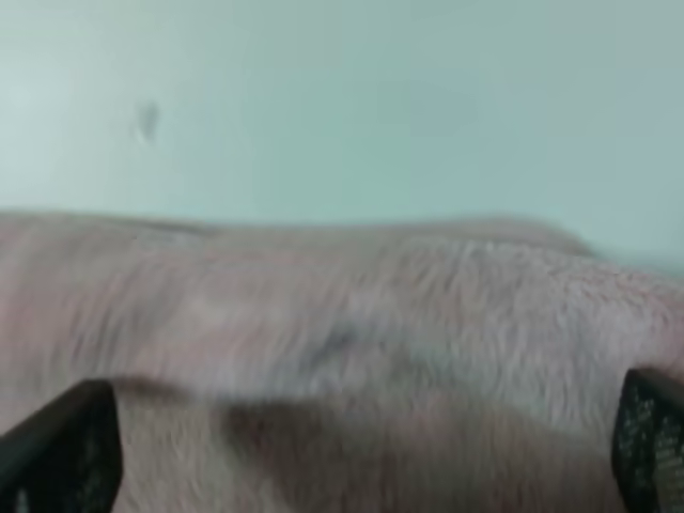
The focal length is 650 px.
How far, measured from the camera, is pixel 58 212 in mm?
165

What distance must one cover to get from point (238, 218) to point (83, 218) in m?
0.038

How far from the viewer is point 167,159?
165mm

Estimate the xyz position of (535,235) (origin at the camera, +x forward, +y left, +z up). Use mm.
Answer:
(167, -49, 6)

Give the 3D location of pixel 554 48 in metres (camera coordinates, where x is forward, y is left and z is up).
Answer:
(0.164, -0.052, 0.053)

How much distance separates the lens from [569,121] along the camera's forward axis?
166 millimetres

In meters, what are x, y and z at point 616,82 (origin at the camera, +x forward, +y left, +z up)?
(0.166, -0.068, 0.044)

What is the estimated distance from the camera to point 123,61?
16.3 cm

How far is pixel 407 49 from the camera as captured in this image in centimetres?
16.4

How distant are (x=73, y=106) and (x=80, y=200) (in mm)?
23

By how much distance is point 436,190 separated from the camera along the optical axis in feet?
0.550

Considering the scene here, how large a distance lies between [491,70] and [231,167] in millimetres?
70

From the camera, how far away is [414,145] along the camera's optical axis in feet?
0.545

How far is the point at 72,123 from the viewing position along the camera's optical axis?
0.538 feet

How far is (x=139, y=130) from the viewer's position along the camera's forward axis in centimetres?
16.4

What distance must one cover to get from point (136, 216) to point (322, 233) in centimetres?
4.8

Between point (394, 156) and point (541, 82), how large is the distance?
0.041 meters
